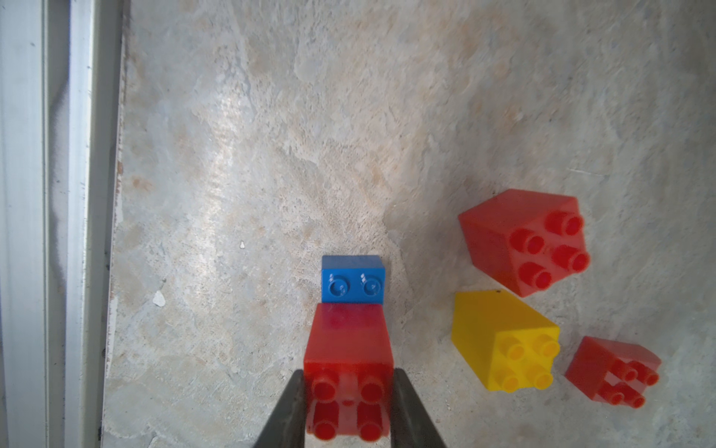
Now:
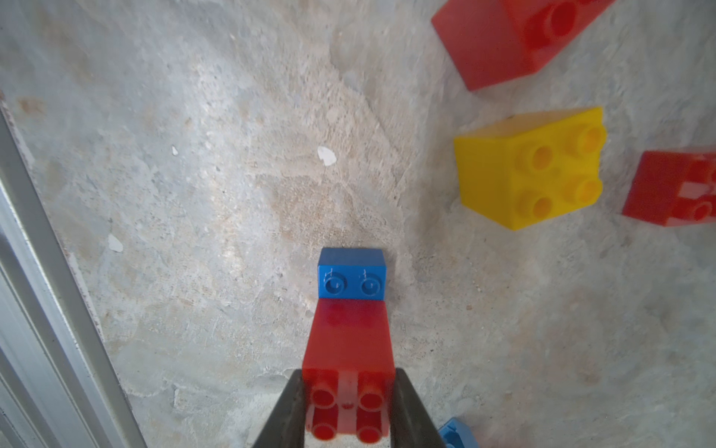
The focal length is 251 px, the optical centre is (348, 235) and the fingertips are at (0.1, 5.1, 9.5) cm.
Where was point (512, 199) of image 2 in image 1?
[492, 369]
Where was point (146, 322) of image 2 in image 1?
[155, 370]
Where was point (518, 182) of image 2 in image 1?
[499, 360]
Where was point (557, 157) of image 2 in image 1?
[528, 351]
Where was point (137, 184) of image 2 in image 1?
[200, 260]
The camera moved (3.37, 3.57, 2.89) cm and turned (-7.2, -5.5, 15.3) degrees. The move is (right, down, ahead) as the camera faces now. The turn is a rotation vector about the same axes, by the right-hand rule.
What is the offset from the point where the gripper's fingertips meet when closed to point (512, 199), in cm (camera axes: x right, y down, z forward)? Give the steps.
Same point in image 1: (492, 369)
Lens distortion: small, but non-square pixels can throw off triangulation
Depth by eye ~ 9.1 cm
Right of the camera = (x - centre x) * depth / focal length = (512 - 348) * 9.1 / 251 = 5.9 cm
Down from the camera = (y - centre y) * depth / focal length = (199 - 235) * 9.1 / 251 = -1.3 cm
From the fingertips = (right, down, depth) - fingertips = (5.9, -1.3, 9.1) - (0.1, 5.1, 9.5) = (5.8, -6.4, -0.4) cm
Would the fingertips close on that exact spot? no
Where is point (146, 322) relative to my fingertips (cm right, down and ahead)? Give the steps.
Same point in image 1: (155, 370)
Lens distortion: small
Without the rotation = (155, 370) rotated by (7.2, 5.5, -15.3) degrees = (234, 363)
Disparity in x = 234 - 146 = 88 px
Pixels from centre = 234 - 348 = -114 px
Depth = (focal length * move right - pixels from centre * move ahead) / disparity = (251 * 3.37 - (-114) * 2.89) / 88 = (845.87 - (-329.46)) / 88 = 1175.33 / 88 = 13.4 cm
Right of the camera ~ -10.8 cm
Down from the camera ~ 4.3 cm
From the fingertips = (right, down, depth) - fingertips = (-10.8, 4.3, 13.4) - (0.1, 5.1, 9.5) = (-10.9, -0.8, 3.9) cm
Would the fingertips close on that exact spot? no
